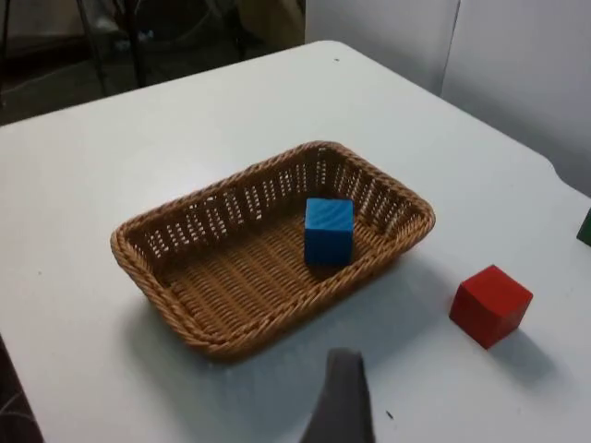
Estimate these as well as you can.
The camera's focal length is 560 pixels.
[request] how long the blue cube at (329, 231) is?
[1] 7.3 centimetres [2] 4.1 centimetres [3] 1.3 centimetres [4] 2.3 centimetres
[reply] [1]
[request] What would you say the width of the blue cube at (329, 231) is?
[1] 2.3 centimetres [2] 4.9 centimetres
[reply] [2]
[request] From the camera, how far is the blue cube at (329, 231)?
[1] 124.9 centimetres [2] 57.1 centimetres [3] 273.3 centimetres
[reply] [2]
